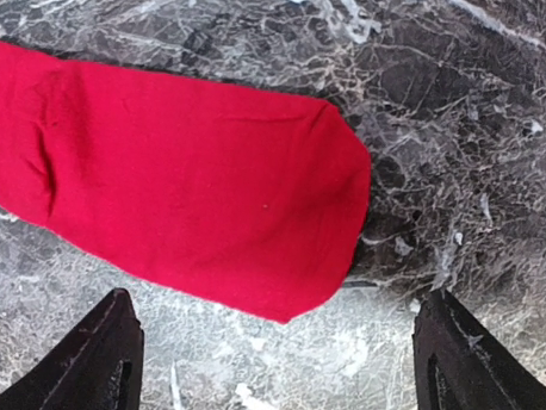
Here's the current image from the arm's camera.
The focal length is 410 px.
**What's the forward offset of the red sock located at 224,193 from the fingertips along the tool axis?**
60 millimetres.

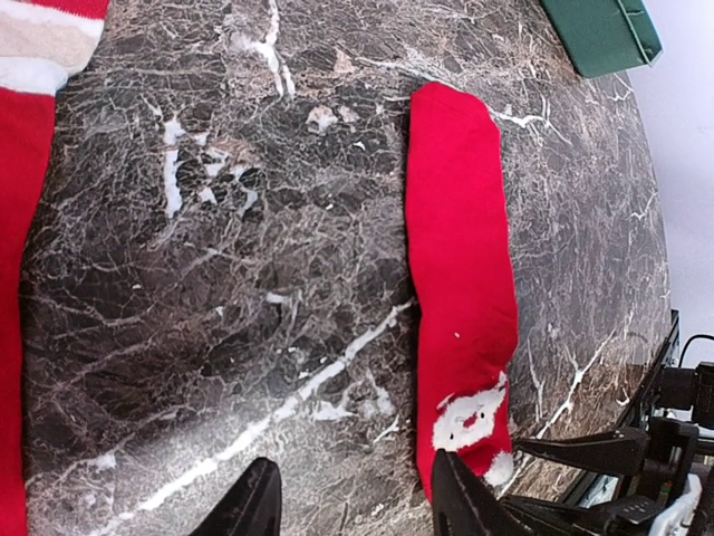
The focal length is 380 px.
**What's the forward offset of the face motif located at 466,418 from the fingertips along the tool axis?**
81 millimetres.

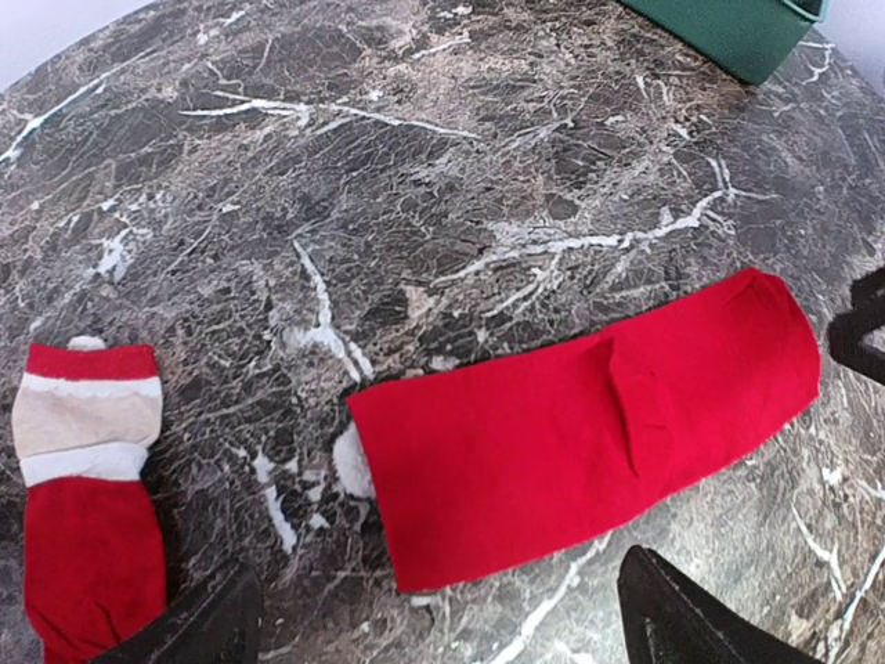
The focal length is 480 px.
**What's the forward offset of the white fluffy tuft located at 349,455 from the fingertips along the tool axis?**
78 millimetres.

